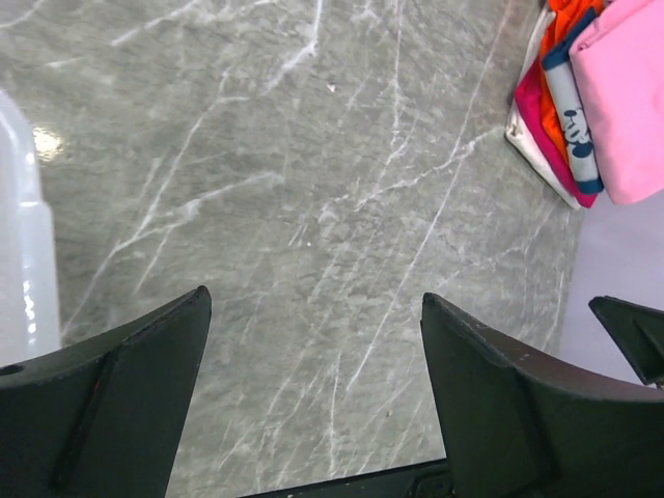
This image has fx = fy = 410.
**Is the surface at (409, 78) nearer than 30 centimeters to the camera or not? Write 1 for yes and 0 for no.**
0

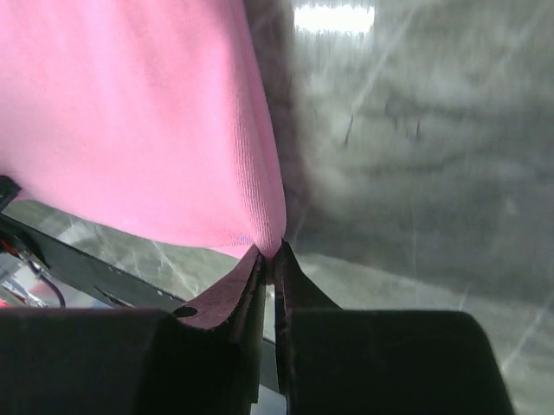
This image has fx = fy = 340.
**Is the surface at (303, 212) nearer than 30 centimeters to the camera or not? Write 1 for yes and 0 for no.**
1

